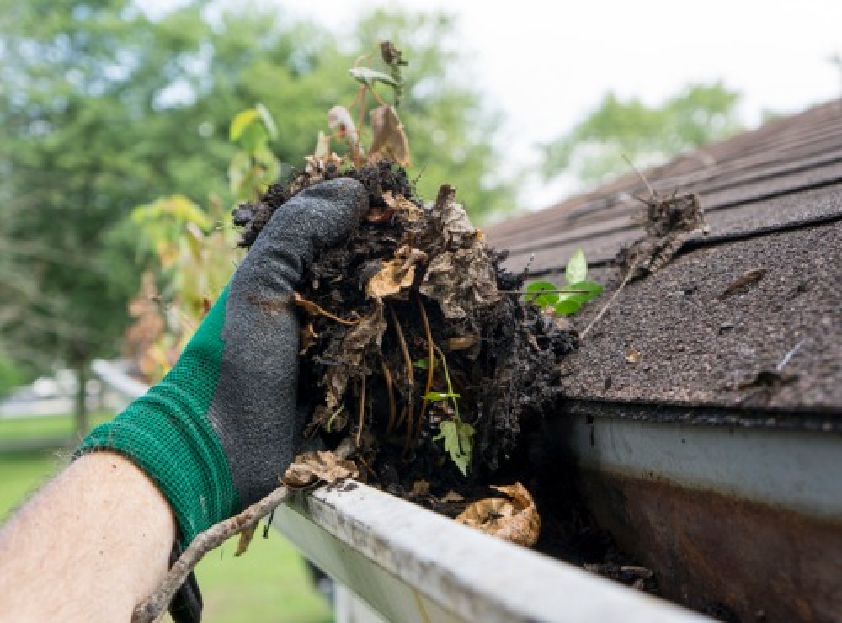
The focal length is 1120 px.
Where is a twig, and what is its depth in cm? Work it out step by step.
Location: (430, 367)
Edges: (415, 440), (420, 297)
Size in the image = sqrt((420 - 415)**2 + (440 - 297)**2) = 143 px
Real size ~ 6.4 cm
Distance = focal length * real size / size in the image = 1120 * 6.4 / 143 = 50.1 cm
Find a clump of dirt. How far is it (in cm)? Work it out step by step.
Location: (418, 340)
Edges: (324, 169), (492, 479)
Size in the image = sqrt((492 - 324)**2 + (479 - 169)**2) = 353 px
Real size ~ 16.2 cm
Distance = focal length * real size / size in the image = 1120 * 16.2 / 353 = 51.4 cm
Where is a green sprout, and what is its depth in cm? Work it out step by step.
Location: (455, 425)
Edges: (436, 347), (467, 473)
Size in the image = sqrt((467 - 436)**2 + (473 - 347)**2) = 130 px
Real size ~ 5.9 cm
Distance = focal length * real size / size in the image = 1120 * 5.9 / 130 = 50.8 cm
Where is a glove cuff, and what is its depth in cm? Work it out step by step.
Location: (179, 435)
Edges: (179, 539), (226, 290)
Size in the image = sqrt((226 - 179)**2 + (539 - 290)**2) = 253 px
Real size ~ 11.2 cm
Distance = focal length * real size / size in the image = 1120 * 11.2 / 253 = 49.6 cm
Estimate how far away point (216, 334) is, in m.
0.516
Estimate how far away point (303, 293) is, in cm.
52.7
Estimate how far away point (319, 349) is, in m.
0.519
